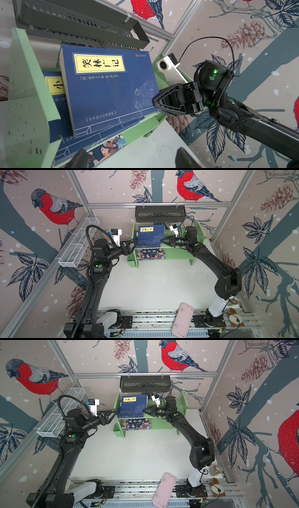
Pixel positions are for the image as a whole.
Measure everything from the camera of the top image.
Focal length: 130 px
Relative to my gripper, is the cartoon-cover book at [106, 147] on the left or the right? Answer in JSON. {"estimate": "left"}
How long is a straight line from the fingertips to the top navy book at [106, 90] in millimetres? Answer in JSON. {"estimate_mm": 126}
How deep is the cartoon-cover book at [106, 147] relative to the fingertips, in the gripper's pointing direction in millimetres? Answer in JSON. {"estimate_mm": 181}
